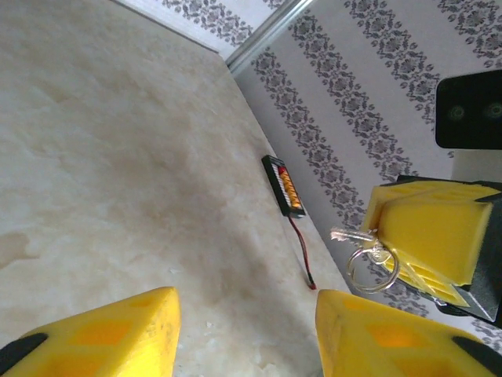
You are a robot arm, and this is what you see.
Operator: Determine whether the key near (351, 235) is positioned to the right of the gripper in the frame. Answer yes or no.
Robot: yes
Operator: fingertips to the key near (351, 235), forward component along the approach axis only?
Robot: 4 cm
